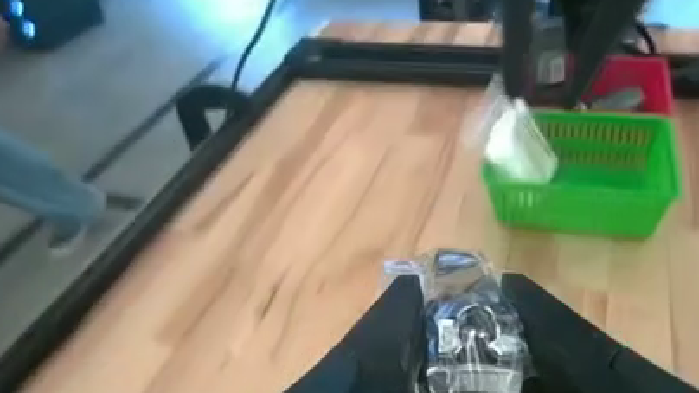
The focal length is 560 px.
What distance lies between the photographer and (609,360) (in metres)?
0.067

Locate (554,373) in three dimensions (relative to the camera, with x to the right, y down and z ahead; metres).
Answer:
(0.026, 0.022, 0.068)

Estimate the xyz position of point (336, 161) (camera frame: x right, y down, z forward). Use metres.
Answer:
(-0.012, -0.036, 0.597)

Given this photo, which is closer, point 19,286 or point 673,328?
point 673,328

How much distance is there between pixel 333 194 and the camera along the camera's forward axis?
553 mm

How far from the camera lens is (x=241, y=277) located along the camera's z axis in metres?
0.486

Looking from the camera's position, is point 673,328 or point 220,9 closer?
point 673,328

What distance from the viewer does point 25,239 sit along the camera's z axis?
6.742 feet

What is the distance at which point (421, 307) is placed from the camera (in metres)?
0.089

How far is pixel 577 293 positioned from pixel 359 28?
565 mm

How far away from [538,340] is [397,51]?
0.701m

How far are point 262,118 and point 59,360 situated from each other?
34.6 cm

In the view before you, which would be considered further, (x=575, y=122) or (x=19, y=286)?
(x=19, y=286)

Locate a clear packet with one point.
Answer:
(468, 359)

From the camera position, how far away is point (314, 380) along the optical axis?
0.065 metres

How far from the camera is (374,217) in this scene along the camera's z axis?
1.696 feet

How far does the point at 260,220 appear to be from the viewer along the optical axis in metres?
0.543

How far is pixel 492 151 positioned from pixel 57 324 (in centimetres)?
37.1
